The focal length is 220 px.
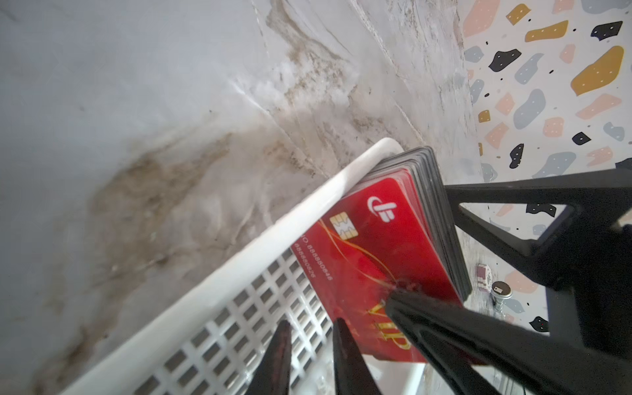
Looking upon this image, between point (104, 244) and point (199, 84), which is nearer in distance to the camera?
point (104, 244)

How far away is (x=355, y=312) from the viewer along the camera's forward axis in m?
0.111

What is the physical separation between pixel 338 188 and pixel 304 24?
0.366 ft

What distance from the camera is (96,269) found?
0.221 feet

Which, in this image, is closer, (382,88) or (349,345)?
(349,345)

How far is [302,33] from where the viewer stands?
13.4 cm

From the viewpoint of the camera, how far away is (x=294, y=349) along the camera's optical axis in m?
0.111

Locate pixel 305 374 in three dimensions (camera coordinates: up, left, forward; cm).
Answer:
(-8.2, 0.3, 11.5)

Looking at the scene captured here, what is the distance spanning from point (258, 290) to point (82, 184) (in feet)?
0.229

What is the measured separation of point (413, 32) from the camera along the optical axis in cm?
24.7

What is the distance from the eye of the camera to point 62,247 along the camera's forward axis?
63mm

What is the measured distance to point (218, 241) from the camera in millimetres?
91

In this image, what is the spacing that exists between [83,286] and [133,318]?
17mm

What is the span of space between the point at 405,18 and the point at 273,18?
192 mm

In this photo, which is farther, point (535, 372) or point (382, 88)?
point (382, 88)

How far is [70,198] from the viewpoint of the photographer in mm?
65

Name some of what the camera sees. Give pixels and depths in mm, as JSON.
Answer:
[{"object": "white perforated basket", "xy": [239, 260], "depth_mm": 57}, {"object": "credit cards", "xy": [386, 246], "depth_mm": 91}]

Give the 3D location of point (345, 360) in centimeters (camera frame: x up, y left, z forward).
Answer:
(-4.6, -1.1, 7.0)
